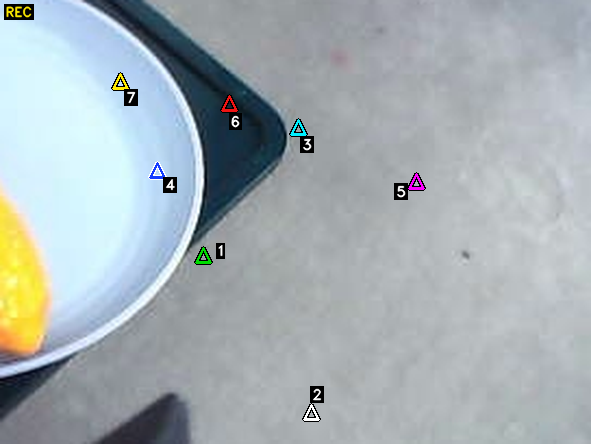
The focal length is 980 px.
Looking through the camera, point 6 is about 20.4 inches away.
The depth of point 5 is 20.8 inches.
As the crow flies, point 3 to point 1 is 3.8 inches.
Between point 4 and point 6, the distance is 2.4 inches.
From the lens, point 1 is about 18.6 inches away.
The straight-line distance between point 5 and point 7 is 6.3 inches.
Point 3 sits 20.7 inches from the camera.
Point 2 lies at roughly 17.5 inches from the camera.
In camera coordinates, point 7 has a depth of 19.6 inches.
